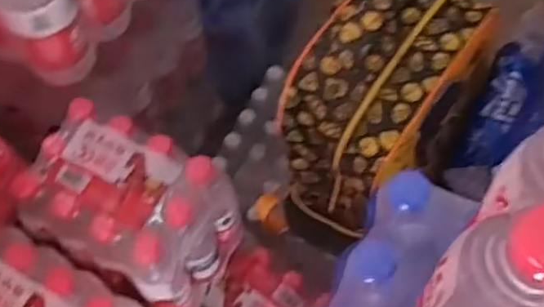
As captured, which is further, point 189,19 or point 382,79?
point 189,19

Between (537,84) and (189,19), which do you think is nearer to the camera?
(537,84)

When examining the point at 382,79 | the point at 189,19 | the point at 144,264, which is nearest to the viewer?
the point at 382,79

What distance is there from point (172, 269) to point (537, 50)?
1.608 ft

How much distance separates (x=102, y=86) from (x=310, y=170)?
1.243 feet

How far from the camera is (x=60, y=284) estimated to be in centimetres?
75.1

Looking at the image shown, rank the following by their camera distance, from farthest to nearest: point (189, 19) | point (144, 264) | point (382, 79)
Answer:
point (189, 19)
point (144, 264)
point (382, 79)

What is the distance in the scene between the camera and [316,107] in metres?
0.718

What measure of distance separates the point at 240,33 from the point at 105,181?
672 mm

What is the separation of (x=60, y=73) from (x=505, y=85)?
1.857ft

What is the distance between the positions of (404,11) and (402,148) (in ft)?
0.506

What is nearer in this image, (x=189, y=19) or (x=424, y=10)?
(x=424, y=10)

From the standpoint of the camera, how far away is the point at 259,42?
1.424 m

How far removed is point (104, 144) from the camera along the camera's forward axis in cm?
83.0

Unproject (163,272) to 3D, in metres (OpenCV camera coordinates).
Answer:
(-0.132, 0.145, 0.801)

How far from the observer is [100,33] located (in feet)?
2.992

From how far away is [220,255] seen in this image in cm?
93.0

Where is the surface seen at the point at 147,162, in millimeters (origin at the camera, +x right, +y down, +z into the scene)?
(-153, 11, 807)

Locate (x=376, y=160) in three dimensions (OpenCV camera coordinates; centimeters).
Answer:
(11.1, 0.7, 69.5)

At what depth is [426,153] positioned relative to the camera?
755 millimetres

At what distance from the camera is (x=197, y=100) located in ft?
4.611

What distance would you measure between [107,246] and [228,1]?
0.580 m

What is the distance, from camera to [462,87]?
0.770 m
